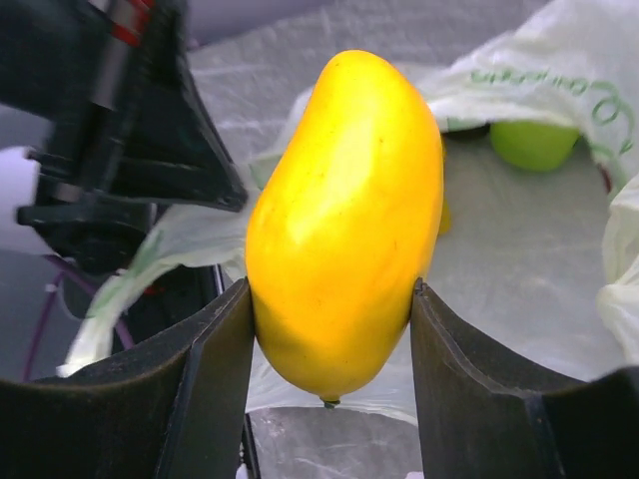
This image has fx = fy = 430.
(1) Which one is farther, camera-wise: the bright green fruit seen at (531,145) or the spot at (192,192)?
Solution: the bright green fruit seen at (531,145)
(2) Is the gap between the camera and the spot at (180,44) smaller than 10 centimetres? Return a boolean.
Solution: false
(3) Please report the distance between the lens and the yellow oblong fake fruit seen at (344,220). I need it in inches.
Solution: 4.9 inches
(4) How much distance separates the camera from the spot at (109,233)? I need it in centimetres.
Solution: 30.5 centimetres
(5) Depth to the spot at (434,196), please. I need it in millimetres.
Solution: 144 millimetres
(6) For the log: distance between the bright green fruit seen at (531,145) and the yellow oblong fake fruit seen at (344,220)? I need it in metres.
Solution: 0.279 metres
